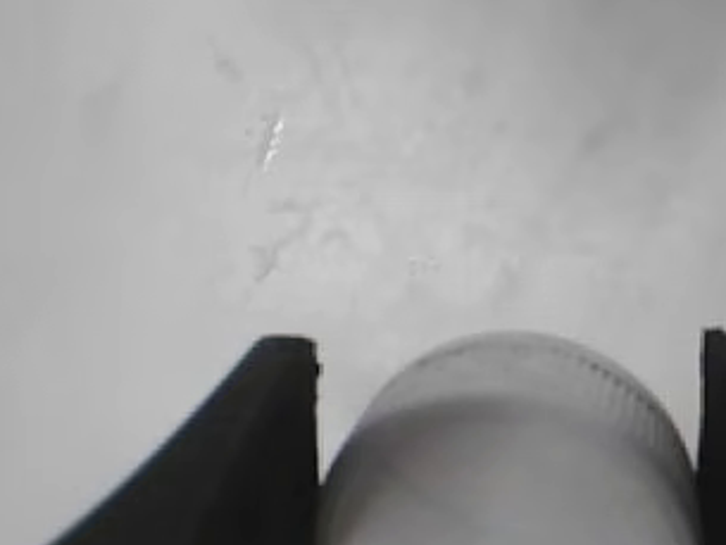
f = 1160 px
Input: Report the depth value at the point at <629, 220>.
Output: About 19.1 cm
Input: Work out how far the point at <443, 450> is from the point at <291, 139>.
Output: About 10.1 cm
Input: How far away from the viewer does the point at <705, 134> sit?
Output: About 18.2 cm
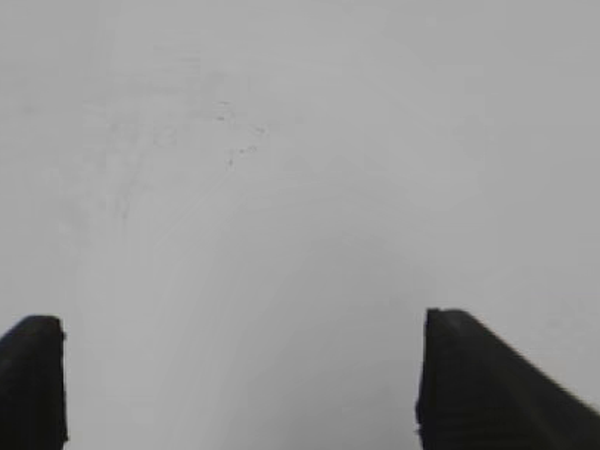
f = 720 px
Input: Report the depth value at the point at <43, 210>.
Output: About 42.6 cm
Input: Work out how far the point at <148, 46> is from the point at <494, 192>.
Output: About 26.0 cm
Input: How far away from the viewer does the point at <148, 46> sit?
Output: About 51.3 cm
